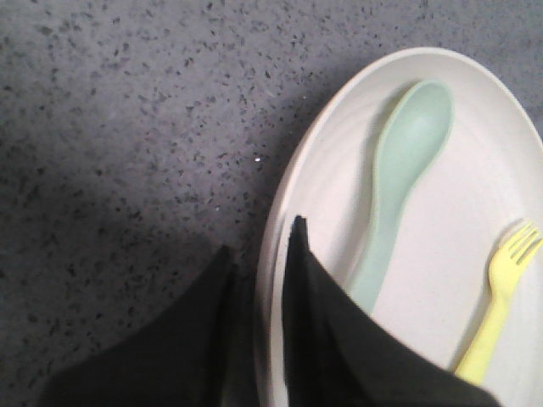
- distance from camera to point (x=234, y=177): 6.2 inches
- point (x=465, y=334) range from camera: 8.9 inches
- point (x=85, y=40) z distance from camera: 5.1 inches
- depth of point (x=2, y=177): 4.5 inches
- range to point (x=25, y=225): 4.5 inches
